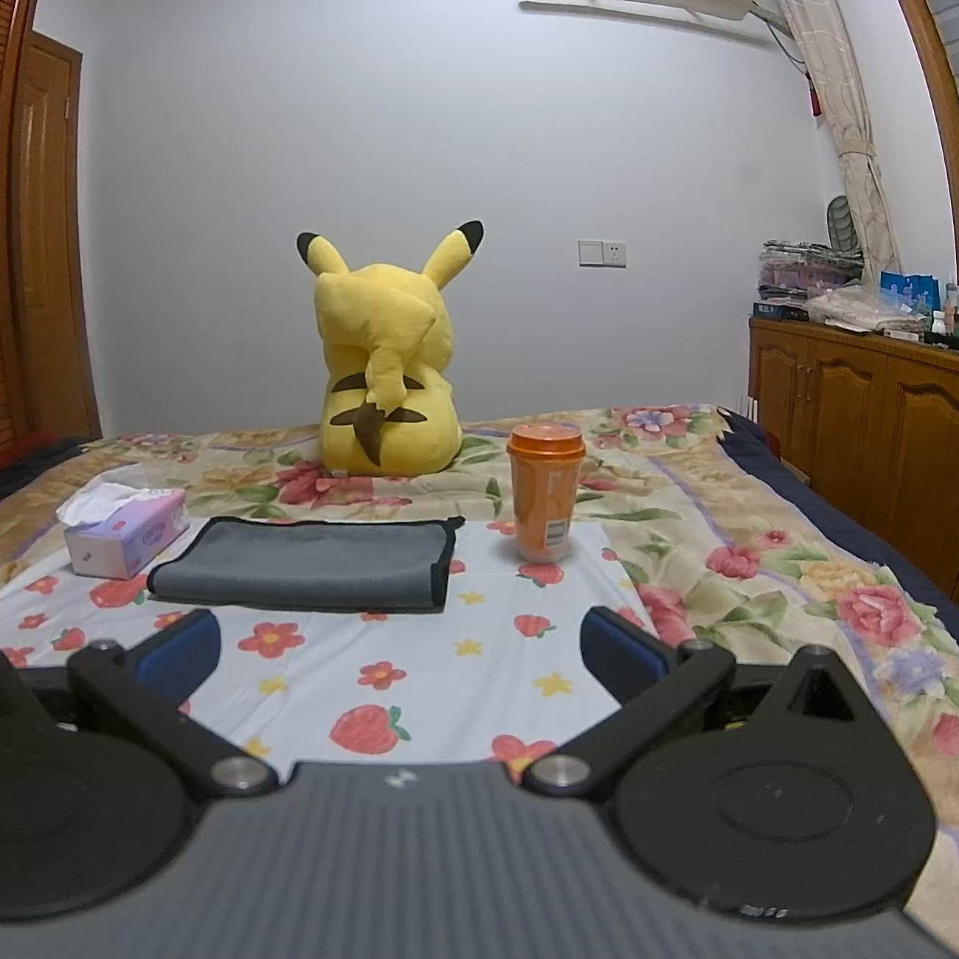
how long is the thing, the orange cup at x=546, y=454
No need to be exact. Tell me briefly.
Answer:
Best guess, 14 cm.
I'm curious how wide the orange cup at x=546, y=454 is. No need to be exact. Tell me briefly.
Answer:
I'd say 6 cm.
What is the Euclidean distance between the tissue box at x=115, y=547 and the grey towel at x=308, y=567? No need to be exact. Tell me briefly.
Answer:
It comes to 22 cm.
